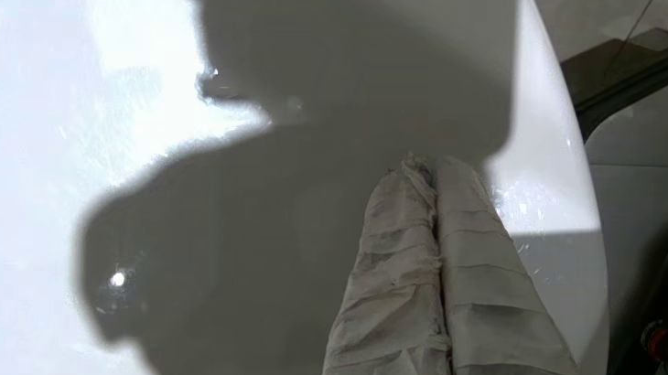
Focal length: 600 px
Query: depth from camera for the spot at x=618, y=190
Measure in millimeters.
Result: The camera is 390mm from the spot at x=618, y=190.
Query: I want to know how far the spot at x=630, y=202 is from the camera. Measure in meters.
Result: Estimated at 0.391m.
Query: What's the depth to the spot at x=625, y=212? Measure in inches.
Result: It's 15.4in away.
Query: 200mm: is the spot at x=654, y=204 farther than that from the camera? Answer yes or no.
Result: yes
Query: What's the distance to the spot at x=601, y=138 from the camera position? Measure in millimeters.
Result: I'd say 384mm.
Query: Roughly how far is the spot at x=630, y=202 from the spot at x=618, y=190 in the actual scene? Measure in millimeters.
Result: Roughly 13mm in a straight line.
